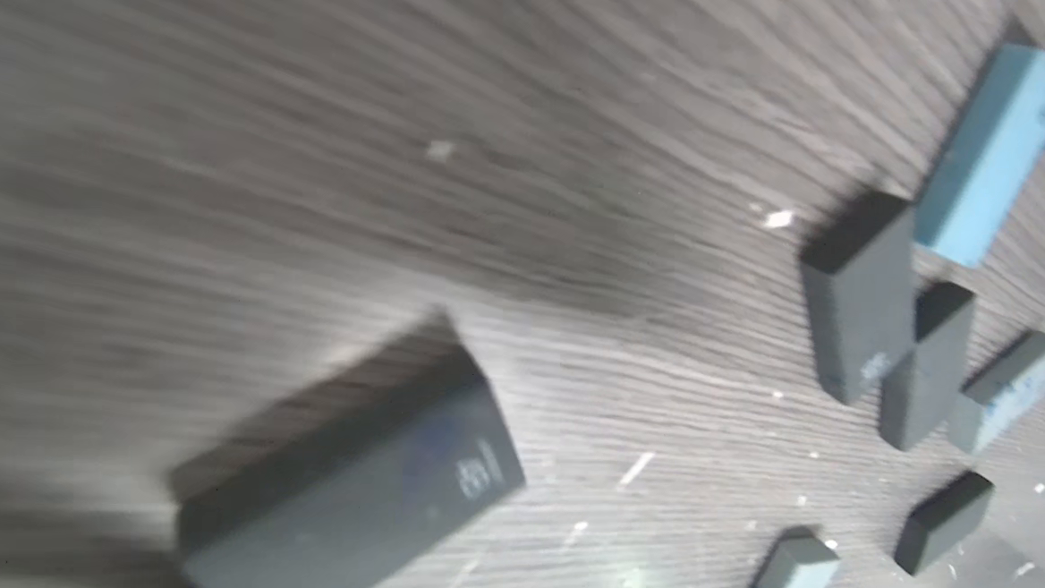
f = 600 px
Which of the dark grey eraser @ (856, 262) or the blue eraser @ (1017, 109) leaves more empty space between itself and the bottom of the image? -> The blue eraser.
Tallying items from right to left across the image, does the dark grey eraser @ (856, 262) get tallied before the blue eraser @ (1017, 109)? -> No.
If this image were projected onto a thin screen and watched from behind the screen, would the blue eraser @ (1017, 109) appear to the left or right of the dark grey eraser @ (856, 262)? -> Left.
